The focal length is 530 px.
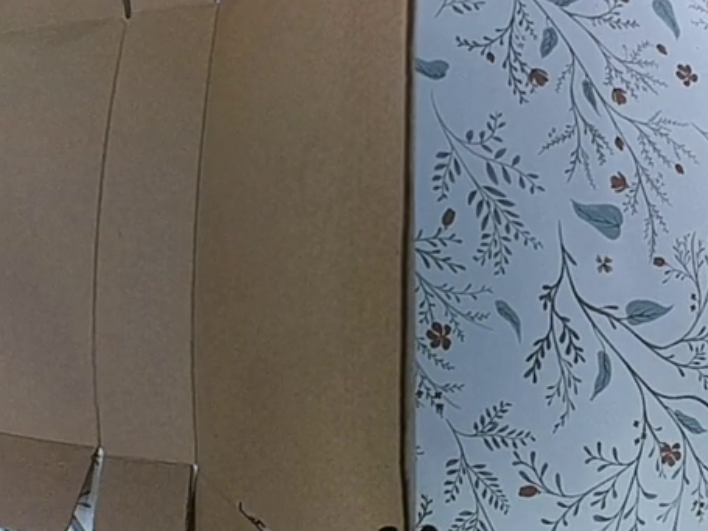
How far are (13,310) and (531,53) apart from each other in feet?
1.086

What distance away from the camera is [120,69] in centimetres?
26.9

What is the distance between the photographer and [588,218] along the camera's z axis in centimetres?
27.7

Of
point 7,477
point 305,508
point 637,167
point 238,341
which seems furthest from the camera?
point 637,167

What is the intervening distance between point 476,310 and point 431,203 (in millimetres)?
62

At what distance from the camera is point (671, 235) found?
0.906ft

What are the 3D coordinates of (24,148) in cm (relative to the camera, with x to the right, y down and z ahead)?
(-19.0, -6.6, 26.0)

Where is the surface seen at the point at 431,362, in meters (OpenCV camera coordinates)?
(0.040, 0.050, 0.272)

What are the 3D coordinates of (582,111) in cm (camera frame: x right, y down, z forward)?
(13.3, -9.1, 28.3)

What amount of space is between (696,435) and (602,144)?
18.8 cm

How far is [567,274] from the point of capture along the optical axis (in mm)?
275

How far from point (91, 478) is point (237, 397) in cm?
12.2

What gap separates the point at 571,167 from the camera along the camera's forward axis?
0.918ft

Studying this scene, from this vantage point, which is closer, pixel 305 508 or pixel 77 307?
pixel 305 508

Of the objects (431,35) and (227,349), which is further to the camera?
(431,35)

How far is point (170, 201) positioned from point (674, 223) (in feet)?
0.943

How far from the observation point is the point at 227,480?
0.697 ft

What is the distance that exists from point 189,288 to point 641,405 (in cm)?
25.9

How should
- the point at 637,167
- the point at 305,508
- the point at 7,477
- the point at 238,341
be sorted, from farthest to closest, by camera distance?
the point at 637,167 > the point at 7,477 > the point at 238,341 > the point at 305,508

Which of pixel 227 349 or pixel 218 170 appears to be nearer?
pixel 227 349

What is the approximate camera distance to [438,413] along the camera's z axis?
0.885 ft

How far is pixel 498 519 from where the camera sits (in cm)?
26.3

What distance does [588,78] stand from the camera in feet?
0.934
